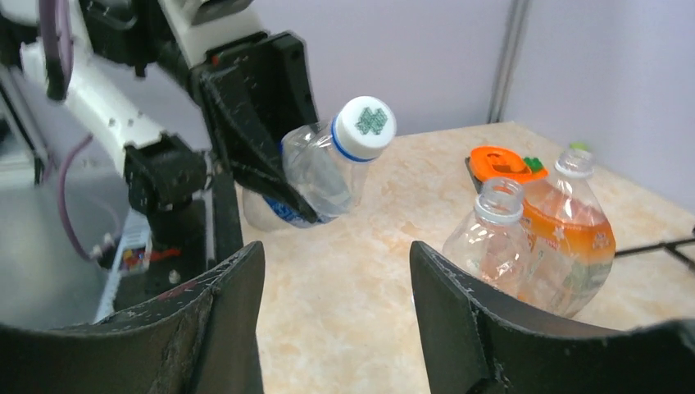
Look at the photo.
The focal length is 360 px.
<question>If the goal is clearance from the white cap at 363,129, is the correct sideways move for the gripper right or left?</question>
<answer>left</answer>
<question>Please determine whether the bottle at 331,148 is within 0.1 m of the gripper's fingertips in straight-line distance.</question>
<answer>yes</answer>
